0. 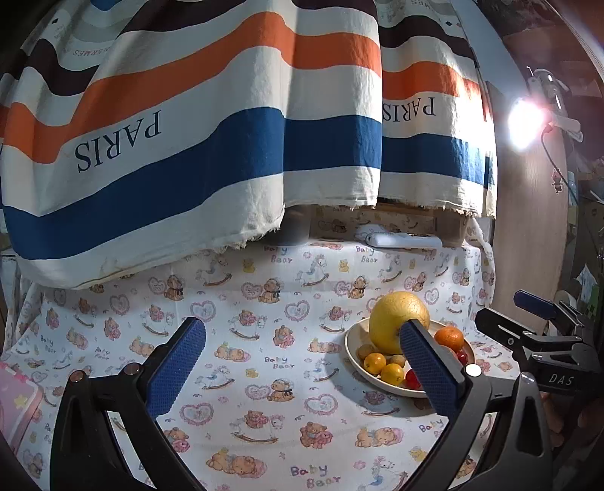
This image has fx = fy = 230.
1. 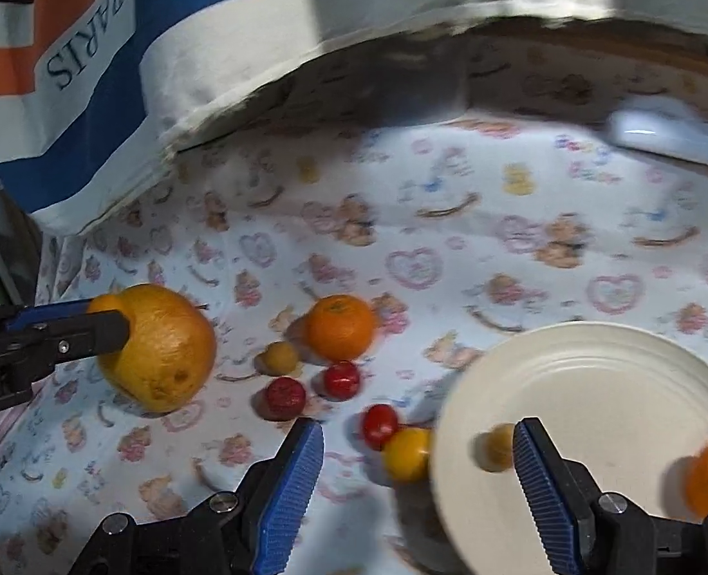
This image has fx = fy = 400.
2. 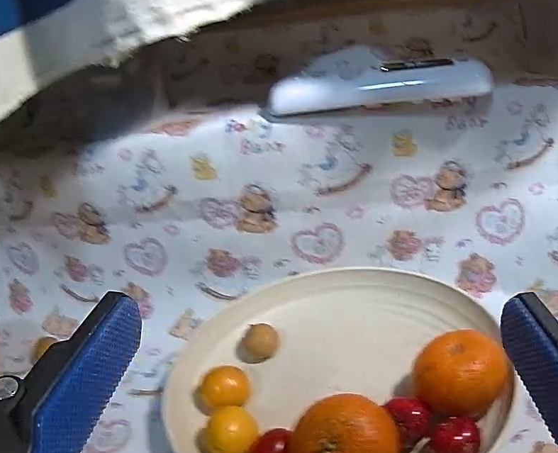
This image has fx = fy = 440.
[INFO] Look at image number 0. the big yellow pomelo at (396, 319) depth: 268 mm
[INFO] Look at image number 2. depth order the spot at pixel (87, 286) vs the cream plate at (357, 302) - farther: The spot at pixel (87, 286)
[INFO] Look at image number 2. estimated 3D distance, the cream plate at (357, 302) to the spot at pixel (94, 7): 250 mm
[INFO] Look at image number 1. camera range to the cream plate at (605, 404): 191 mm
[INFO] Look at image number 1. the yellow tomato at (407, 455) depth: 178 mm
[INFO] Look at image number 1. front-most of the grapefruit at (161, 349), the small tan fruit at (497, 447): The small tan fruit
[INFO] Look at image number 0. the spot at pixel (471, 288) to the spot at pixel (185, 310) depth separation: 112 mm
